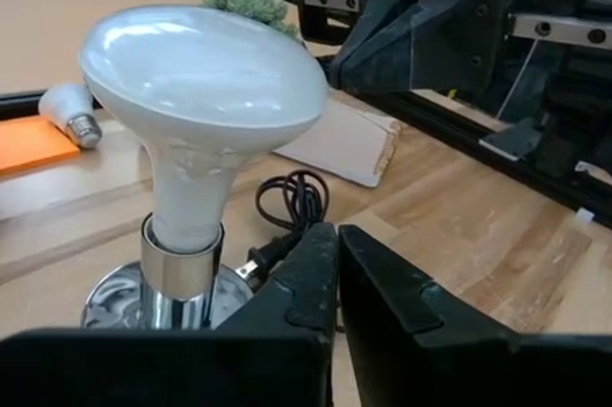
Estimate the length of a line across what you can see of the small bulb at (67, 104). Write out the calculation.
Actual span ≈ 6.1 cm
Edges: (49, 89), (101, 133)
Span in pixels = √((101 − 49)² + (133 − 89)²) = 68 px
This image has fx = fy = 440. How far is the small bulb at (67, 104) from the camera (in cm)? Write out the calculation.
Depth = focal length × actual span ÷ span in pixels = 440 × 6.1 ÷ 68 = 39.5 cm
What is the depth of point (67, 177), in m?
0.357
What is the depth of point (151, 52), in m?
0.145
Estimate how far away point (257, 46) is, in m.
0.161
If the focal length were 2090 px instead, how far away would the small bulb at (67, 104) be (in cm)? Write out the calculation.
Depth = focal length × actual span ÷ span in pixels = 2090 × 6.1 ÷ 68 = 187.5 cm
